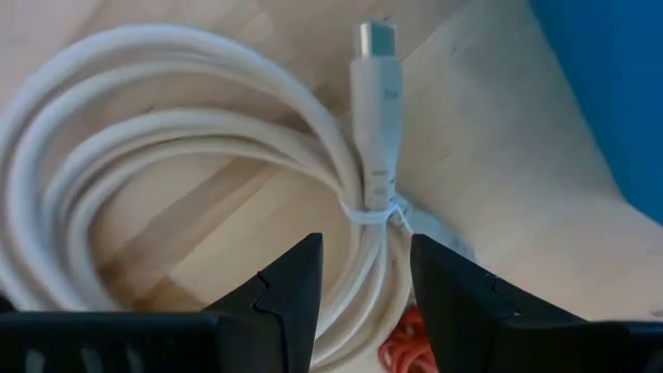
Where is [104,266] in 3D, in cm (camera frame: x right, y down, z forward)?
(-10.0, 3.3, 14.4)

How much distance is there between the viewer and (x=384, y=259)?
0.13 m

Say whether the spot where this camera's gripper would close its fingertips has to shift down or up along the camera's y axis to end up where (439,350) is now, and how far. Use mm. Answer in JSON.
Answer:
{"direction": "down", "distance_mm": 21}

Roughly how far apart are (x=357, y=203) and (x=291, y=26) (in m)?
0.07

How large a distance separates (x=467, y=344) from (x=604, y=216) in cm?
12.2

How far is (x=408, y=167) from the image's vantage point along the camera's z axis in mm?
134

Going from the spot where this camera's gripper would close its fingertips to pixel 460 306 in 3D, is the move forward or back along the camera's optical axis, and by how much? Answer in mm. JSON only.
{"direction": "back", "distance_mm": 38}

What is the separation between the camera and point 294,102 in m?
0.11

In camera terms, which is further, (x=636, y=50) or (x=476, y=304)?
(x=636, y=50)

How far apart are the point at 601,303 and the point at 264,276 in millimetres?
178

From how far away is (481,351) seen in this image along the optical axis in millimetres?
64

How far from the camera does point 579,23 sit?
117mm

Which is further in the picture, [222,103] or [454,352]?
[222,103]

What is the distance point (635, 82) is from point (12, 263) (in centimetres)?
24.6

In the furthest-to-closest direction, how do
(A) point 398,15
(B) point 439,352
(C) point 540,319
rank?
(A) point 398,15
(B) point 439,352
(C) point 540,319

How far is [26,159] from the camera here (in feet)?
0.38

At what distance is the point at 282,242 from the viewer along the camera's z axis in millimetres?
144

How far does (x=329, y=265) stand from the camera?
14.8cm

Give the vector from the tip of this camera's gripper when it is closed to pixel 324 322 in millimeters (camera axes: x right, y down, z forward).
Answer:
(-14, 32, 19)

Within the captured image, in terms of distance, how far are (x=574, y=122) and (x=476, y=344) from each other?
109mm

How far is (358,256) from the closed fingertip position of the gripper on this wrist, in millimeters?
15

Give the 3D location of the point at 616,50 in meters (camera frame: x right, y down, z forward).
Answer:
(0.103, -0.051, 0.121)

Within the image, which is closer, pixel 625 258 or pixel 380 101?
pixel 380 101

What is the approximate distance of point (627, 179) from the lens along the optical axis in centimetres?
14.0

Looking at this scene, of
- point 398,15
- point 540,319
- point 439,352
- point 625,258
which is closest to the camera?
point 540,319

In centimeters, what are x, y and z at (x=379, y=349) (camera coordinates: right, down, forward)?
(2.1, 7.5, 15.7)
